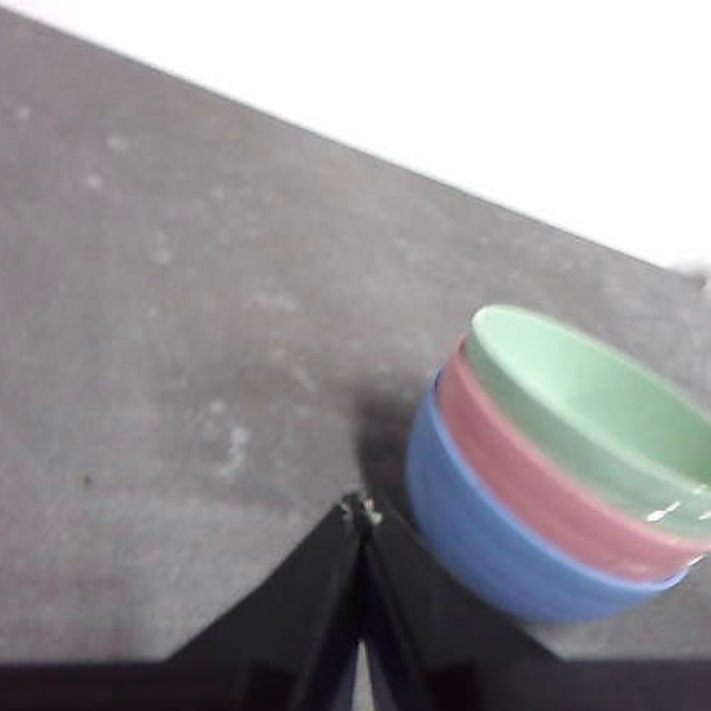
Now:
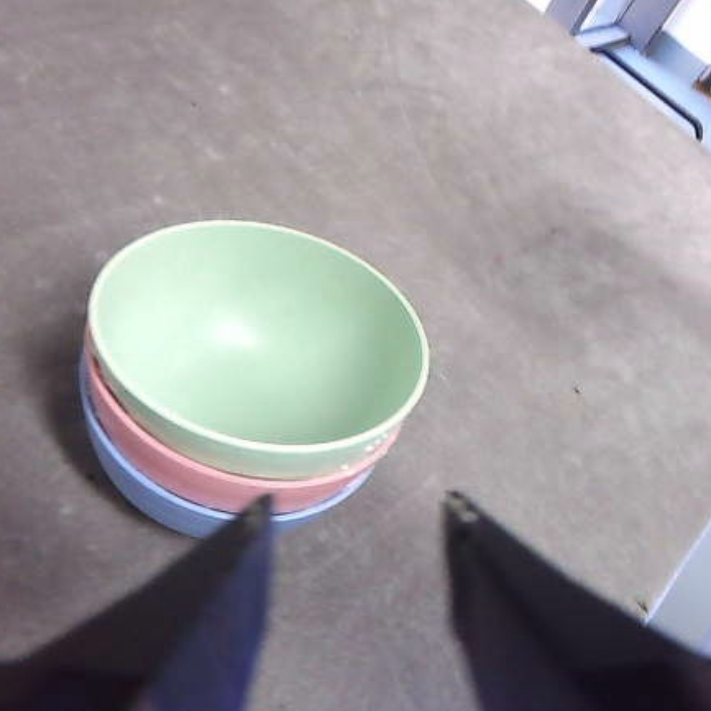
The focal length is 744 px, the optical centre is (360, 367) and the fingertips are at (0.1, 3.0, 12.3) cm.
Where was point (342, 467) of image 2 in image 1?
[668, 516]
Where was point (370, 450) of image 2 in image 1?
[703, 522]
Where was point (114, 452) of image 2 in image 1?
[447, 442]
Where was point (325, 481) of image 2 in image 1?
[648, 536]
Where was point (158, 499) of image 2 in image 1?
[466, 500]
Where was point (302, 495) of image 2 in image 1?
[619, 541]
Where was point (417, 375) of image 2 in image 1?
out of view
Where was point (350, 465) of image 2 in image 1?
[678, 529]
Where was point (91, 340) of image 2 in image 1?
[466, 341]
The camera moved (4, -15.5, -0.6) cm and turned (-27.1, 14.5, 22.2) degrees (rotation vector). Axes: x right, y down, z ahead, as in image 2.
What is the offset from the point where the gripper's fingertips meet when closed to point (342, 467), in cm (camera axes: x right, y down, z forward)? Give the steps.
In image 1: (668, 516)
Lens distortion: small
Without the rotation = (668, 516) rotated by (27.1, -14.5, -22.2) degrees = (439, 75)
Disparity in y = 75 - 467 = -392 px
Pixels from centre = 75 - 367 = -292 px
Depth = (focal length * move down - pixels from centre * move ahead) / disparity = (744 * (-15.5) - (-292) * (-0.6)) / (-392) = (-11532 - 175.2) / (-392) = -11707.2 / (-392) = 29.9 cm
Right of the camera = (x - centre x) * depth / focal length = (342 - 360) * 29.9 / 744 = -0.7 cm
Down from the camera = (y - centre y) * depth / focal length = (467 - 367) * 29.9 / 744 = 4.0 cm
From the fingertips = (right, down, depth) - fingertips = (-0.7, 4.0, 29.9) - (0.1, 3.0, 12.3) = (-0.8, 1.0, 17.6) cm
Between the fingers? no
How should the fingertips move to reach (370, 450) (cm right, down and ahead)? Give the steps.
In image 1: (703, 522)
Lens distortion: small
Without the rotation = (703, 522) rotated by (27.1, -14.5, -22.2) degrees = (471, 68)
Disparity in y = 68 - 450 = -382 px
Pixels from centre = 68 - 367 = -299 px
Depth = (focal length * move down - pixels from centre * move ahead) / disparity = (744 * (-15.5) - (-299) * (-0.6)) / (-382) = (-11532 - 179.4) / (-382) = -11711.4 / (-382) = 30.7 cm
Right of the camera = (x - centre x) * depth / focal length = (370 - 360) * 30.7 / 744 = 0.4 cm
Down from the camera = (y - centre y) * depth / focal length = (450 - 367) * 30.7 / 744 = 3.4 cm
From the fingertips = (right, down, depth) - fingertips = (0.4, 3.4, 30.7) - (0.1, 3.0, 12.3) = (0.3, 0.4, 18.4) cm
Between the fingers? no
